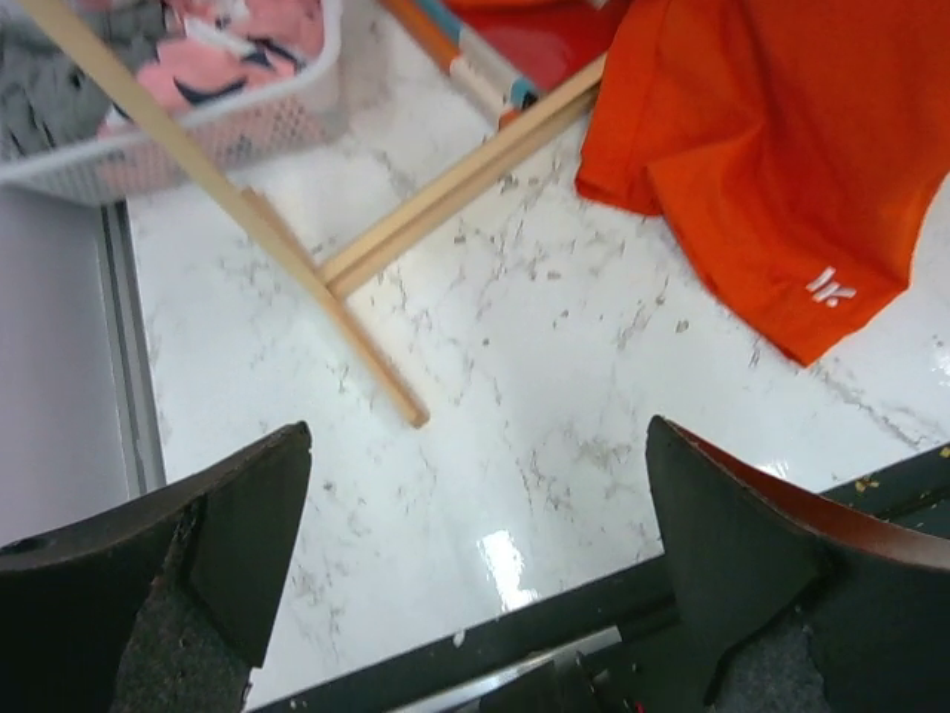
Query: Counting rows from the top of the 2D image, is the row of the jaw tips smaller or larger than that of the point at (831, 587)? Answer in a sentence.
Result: The row number is smaller for the jaw tips.
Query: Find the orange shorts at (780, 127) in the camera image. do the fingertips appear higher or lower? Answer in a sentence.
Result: The fingertips are lower in the camera image.
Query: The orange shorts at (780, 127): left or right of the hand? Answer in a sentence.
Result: It's right for the orange shorts at (780, 127).
